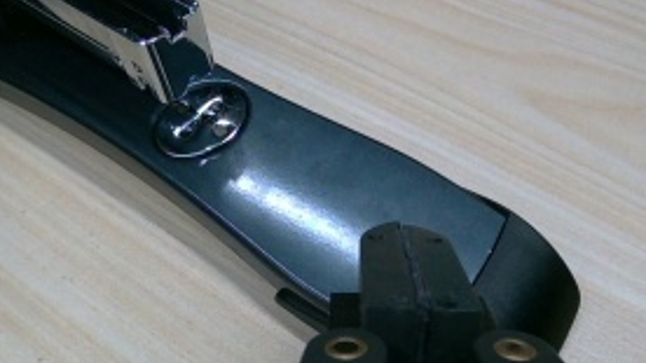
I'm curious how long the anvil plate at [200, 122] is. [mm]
~27mm.

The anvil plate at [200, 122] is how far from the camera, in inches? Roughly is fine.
~5in.

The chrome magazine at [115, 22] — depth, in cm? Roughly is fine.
~12cm.

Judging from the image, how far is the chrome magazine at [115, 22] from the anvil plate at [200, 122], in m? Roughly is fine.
~0.03m.

